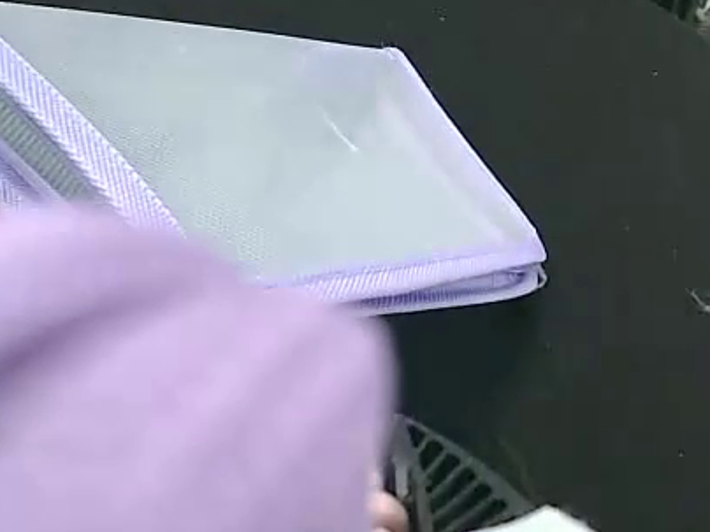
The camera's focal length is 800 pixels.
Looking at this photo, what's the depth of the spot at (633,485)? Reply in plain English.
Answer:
In this image, the depth of the spot at (633,485) is roughly 32.3cm.
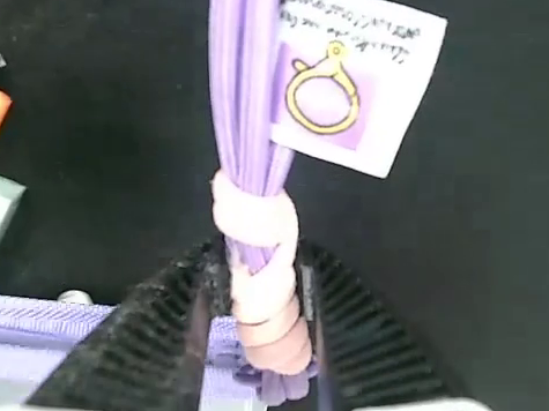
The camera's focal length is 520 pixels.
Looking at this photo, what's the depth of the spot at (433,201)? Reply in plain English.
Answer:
In this image, the depth of the spot at (433,201) is roughly 22.0cm.
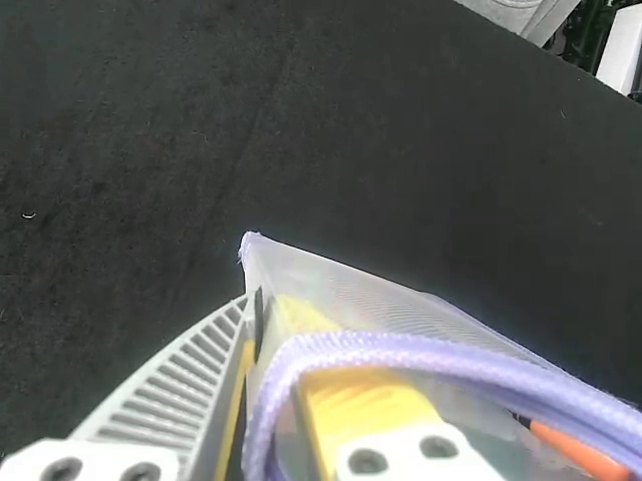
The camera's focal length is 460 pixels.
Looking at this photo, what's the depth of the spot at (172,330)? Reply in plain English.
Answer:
In this image, the depth of the spot at (172,330) is roughly 24.3cm.
